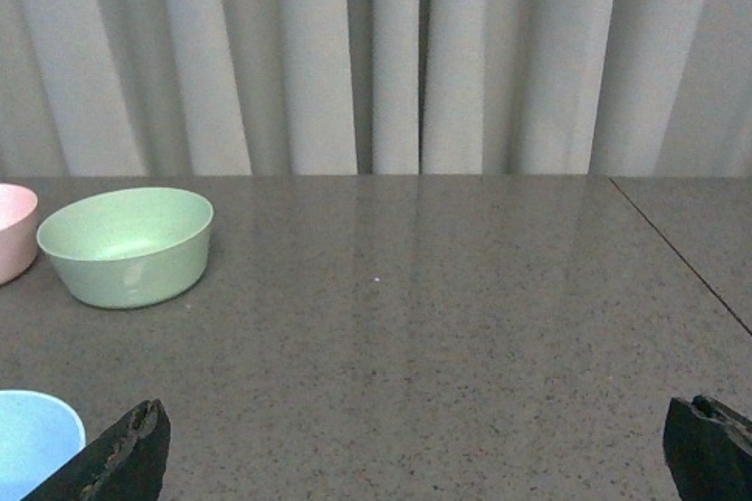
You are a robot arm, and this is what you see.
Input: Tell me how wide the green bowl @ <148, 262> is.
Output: 0.107 m
